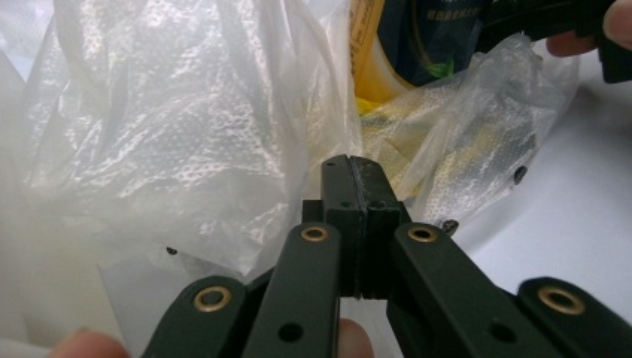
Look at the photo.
Input: If I'm looking through this camera, how far away is the spot at pixel column 334, row 166, in millimeters? Reply in plain English.
Output: The z-distance from the camera to the spot at pixel column 334, row 166 is 102 millimeters.
Input: Looking at this photo, would you say the spot at pixel column 394, row 294 is nearer to the camera than the spot at pixel column 419, row 202? Yes or no?
Output: Yes
Input: What is the direct line distance between the spot at pixel column 394, row 294 and the spot at pixel column 334, row 166, in millimeters? Reply in plain English.
Output: The spot at pixel column 394, row 294 and the spot at pixel column 334, row 166 are 42 millimeters apart.
Input: Estimate the distance that separates the spot at pixel column 419, row 202 and the spot at pixel column 273, row 242. Use millimeters. Reply in plain English.
Output: Going straight from the spot at pixel column 419, row 202 to the spot at pixel column 273, row 242 covers 53 millimeters.
Input: Can you tell me whether the spot at pixel column 523, row 221 or the spot at pixel column 273, row 242 is closer to the camera? Reply in plain English.
Output: In this photo, of the spot at pixel column 523, row 221 and the spot at pixel column 273, row 242, the one closer to the camera is the spot at pixel column 273, row 242.
